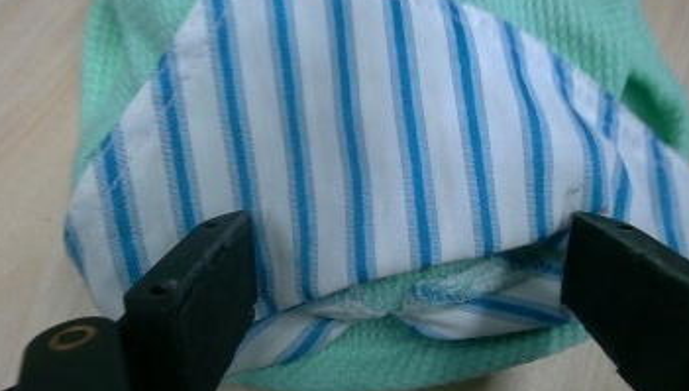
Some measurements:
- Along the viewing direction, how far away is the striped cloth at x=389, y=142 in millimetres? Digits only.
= 88
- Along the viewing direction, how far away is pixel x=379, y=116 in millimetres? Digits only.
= 88
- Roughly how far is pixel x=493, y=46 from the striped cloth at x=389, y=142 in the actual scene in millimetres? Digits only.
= 31
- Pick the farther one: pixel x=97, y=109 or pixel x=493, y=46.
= pixel x=97, y=109
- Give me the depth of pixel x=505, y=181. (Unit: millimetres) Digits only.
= 84
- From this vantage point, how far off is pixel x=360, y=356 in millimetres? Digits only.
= 97
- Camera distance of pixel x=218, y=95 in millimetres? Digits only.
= 93
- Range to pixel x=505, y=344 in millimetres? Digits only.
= 95
